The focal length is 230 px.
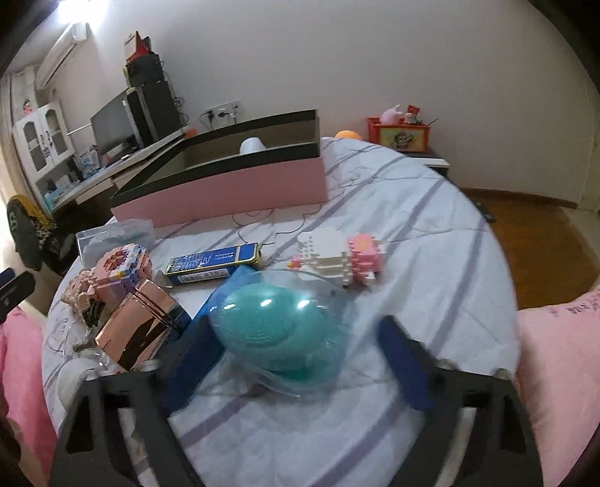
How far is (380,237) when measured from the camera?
0.162m

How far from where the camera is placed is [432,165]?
931 mm

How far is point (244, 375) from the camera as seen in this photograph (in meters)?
0.108

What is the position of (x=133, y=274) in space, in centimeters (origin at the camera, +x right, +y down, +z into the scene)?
(-10.9, 1.2, 12.8)

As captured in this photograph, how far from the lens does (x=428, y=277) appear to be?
0.419ft

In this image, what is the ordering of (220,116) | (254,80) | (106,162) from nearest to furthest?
(254,80) → (220,116) → (106,162)

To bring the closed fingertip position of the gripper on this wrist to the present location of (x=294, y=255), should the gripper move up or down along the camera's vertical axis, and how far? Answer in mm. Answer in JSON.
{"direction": "up", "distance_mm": 37}

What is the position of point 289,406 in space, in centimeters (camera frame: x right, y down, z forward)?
(-0.3, 7.0, 9.2)

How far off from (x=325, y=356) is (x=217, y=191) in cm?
18.5

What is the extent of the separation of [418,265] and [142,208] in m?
0.290

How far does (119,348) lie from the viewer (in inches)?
3.55

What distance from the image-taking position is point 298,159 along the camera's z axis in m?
0.189

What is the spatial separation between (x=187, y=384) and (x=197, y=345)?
17 millimetres

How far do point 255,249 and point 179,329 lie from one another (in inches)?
3.04

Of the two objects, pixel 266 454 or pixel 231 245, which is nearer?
pixel 266 454

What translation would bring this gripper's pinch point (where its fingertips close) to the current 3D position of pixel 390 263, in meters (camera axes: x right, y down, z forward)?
(0.061, -0.032, 0.013)

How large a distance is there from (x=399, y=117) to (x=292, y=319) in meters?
1.291

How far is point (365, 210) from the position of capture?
0.623 feet

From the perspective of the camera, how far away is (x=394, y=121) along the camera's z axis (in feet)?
3.258

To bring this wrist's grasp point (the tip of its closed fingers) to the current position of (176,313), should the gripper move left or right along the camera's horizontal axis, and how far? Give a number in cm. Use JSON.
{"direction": "left", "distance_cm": 6.9}

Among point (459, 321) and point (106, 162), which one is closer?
point (459, 321)

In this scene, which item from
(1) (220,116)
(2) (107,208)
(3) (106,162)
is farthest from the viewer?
(2) (107,208)

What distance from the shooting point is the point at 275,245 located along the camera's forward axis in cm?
18.0

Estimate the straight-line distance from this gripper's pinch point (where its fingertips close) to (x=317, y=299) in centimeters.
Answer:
2.9

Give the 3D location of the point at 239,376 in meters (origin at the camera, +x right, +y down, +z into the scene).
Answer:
(-0.029, 0.063, 0.108)

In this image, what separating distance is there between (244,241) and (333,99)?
1.292 metres

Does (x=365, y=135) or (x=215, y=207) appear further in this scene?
(x=365, y=135)
